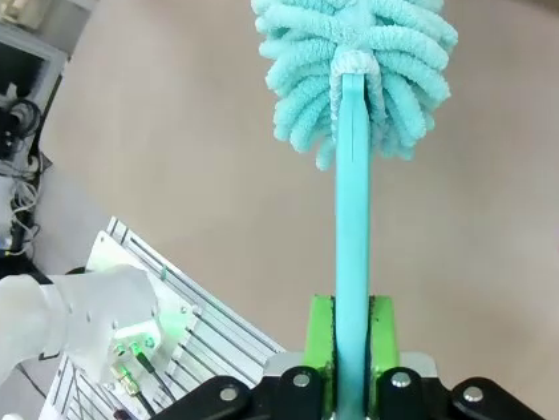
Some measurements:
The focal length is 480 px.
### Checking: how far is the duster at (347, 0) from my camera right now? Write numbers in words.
Twelve centimetres

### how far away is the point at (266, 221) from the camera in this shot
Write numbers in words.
Fifty centimetres

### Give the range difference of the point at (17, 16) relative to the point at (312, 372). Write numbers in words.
Two hundred six centimetres

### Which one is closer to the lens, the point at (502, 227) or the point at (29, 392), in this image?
The point at (502, 227)

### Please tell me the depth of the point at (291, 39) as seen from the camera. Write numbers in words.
Thirteen centimetres

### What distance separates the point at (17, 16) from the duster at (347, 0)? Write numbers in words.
Two hundred sixty-eight centimetres

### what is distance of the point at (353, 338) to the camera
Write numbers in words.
Twelve centimetres

